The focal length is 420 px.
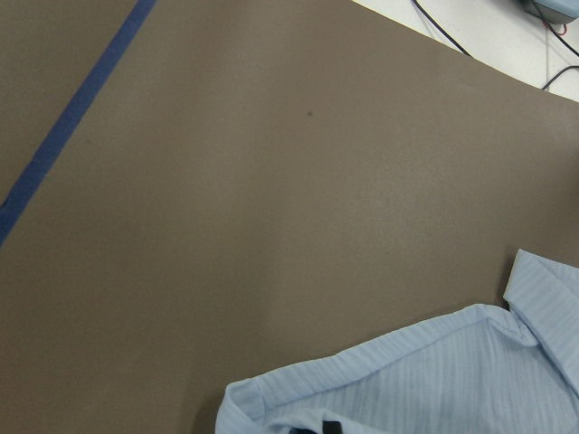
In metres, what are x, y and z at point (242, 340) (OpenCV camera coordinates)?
(-0.023, 0.059, 0.205)

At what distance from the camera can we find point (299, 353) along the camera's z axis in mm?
210

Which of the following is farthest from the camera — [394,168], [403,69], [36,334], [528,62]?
[528,62]

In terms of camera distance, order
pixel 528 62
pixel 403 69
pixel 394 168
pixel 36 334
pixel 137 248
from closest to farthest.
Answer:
pixel 36 334 < pixel 137 248 < pixel 394 168 < pixel 403 69 < pixel 528 62

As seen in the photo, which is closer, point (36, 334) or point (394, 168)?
point (36, 334)

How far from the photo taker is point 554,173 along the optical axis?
0.312 m

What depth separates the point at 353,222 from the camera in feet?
0.812

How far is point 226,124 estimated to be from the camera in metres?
0.248

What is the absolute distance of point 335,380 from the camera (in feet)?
0.688

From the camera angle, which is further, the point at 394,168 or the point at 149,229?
the point at 394,168

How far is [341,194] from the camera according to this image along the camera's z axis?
0.252 metres

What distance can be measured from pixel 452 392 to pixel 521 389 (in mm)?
46

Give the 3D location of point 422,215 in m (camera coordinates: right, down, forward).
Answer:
(0.083, -0.002, 0.264)

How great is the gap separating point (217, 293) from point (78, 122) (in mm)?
117

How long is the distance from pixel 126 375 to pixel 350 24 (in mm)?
273

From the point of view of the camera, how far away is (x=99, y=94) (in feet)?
0.762

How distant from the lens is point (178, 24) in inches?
10.45

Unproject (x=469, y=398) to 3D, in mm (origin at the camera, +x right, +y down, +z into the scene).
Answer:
(97, 97, 226)

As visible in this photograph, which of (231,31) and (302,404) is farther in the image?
(231,31)

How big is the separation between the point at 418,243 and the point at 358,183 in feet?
0.168

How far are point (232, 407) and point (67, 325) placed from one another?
0.268 feet

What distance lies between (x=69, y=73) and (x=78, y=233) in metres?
0.095

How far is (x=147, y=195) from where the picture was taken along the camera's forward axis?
0.218 m
